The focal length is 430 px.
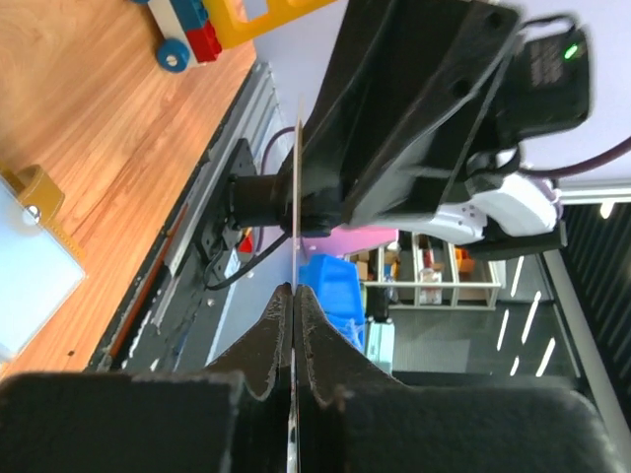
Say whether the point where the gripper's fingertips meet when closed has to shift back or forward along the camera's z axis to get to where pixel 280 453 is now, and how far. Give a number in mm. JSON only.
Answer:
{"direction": "back", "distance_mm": 89}

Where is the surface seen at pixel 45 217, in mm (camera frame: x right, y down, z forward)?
(-135, -10, 207)

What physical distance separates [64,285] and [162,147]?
18.3 cm

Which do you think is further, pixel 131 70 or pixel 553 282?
pixel 553 282

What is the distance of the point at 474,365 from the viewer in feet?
14.661

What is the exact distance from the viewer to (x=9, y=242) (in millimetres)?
192

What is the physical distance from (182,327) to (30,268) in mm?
207

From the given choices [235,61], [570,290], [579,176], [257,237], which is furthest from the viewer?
[570,290]

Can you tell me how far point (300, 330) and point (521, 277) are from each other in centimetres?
539.3

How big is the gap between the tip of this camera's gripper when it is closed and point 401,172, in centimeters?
7.2

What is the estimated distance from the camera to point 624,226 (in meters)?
3.818

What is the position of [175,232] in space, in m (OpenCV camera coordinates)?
(-0.132, -0.004, 0.398)

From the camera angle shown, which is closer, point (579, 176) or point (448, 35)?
point (448, 35)

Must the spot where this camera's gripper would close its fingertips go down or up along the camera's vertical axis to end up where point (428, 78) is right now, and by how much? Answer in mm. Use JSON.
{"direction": "up", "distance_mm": 89}

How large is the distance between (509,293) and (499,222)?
487.1 centimetres

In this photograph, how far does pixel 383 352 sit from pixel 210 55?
4121mm

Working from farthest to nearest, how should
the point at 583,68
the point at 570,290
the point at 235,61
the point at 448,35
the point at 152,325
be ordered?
1. the point at 570,290
2. the point at 235,61
3. the point at 152,325
4. the point at 583,68
5. the point at 448,35

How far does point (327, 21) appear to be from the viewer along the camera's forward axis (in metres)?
0.650

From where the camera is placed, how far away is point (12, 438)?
0.096ft

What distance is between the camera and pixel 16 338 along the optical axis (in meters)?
0.204

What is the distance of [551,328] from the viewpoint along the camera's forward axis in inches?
178.79

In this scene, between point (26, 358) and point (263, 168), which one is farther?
point (263, 168)

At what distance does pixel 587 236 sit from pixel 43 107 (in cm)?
497.8

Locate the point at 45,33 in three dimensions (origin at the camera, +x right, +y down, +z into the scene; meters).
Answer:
(-0.162, -0.123, 0.249)

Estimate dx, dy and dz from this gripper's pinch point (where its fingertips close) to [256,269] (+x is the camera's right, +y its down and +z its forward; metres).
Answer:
(-0.076, 0.028, 0.457)

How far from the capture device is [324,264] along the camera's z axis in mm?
843

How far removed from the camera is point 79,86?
0.274 m
